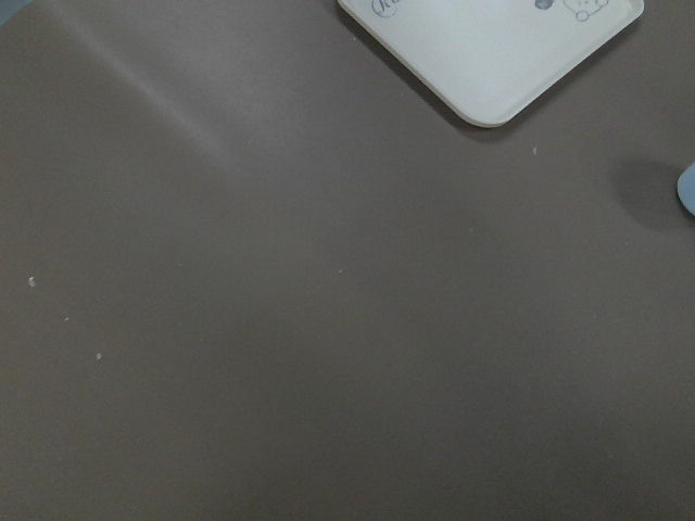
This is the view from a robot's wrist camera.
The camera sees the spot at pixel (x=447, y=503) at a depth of 0.34 meters.
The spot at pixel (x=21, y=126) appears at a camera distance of 0.38 meters.
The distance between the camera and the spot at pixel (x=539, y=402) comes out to 0.38 meters.
